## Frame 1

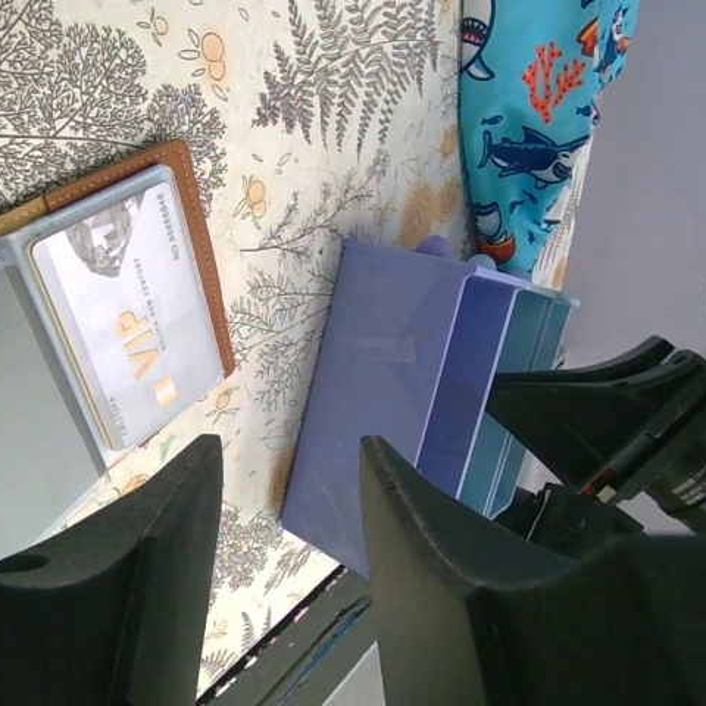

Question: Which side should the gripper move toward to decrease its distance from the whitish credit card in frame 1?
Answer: left

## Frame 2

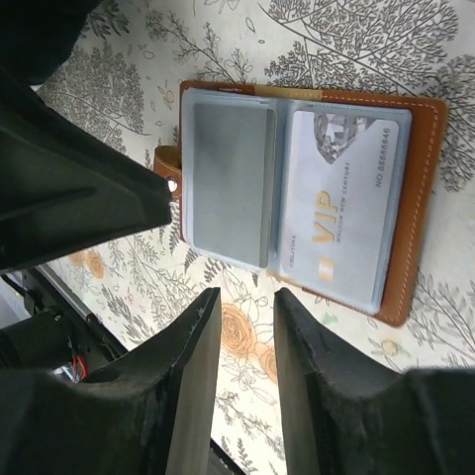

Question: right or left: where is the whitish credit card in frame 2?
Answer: right

